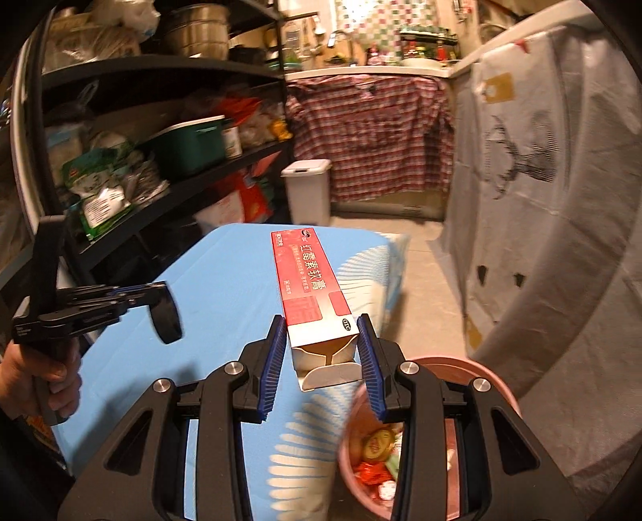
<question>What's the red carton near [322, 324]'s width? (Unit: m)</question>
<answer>0.032 meters or so.</answer>
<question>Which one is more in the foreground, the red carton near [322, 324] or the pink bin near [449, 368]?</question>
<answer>Closer: the red carton</answer>
